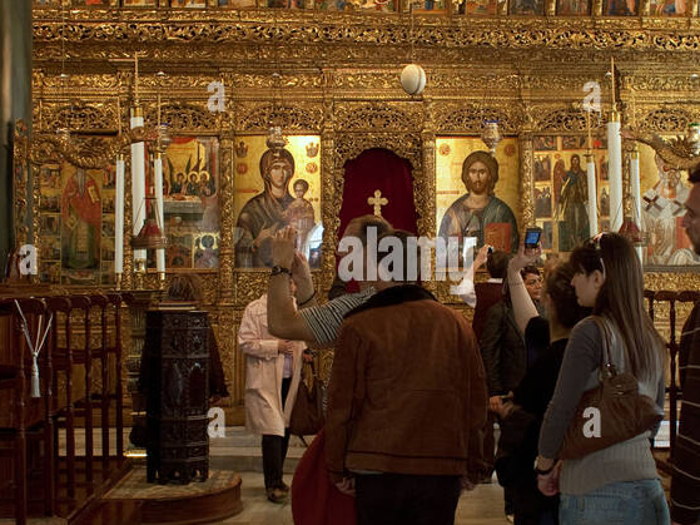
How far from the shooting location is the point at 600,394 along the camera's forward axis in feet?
10.8

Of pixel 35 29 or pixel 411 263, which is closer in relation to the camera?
pixel 411 263

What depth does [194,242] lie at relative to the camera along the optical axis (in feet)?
42.7

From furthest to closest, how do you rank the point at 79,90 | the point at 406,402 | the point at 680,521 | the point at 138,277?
the point at 79,90 → the point at 138,277 → the point at 406,402 → the point at 680,521

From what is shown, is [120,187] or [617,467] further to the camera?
[120,187]

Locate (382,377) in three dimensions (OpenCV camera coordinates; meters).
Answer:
(0.12, 0.41, 4.00)

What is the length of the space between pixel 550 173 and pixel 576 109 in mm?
806

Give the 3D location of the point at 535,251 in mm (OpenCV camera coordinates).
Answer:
(999, -59, 6062)

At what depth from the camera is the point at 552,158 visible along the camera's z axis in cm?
1320

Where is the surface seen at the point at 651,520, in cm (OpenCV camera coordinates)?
(91, 78, 334)

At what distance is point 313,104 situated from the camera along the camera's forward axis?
13.2m

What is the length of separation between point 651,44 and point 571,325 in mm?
9992

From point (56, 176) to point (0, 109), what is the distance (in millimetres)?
2126

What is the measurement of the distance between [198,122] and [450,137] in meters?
2.90

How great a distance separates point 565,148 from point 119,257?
6.41 meters

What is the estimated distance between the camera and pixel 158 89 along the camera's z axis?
12.9 meters

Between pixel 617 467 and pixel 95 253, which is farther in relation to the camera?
pixel 95 253

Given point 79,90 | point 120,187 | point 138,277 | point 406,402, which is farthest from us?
point 79,90

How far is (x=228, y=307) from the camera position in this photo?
12.9 m

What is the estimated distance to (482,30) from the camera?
13.1 m

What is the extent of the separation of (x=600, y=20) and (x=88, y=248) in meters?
6.37

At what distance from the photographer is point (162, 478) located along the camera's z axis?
8204mm

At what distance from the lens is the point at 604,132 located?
1289 cm
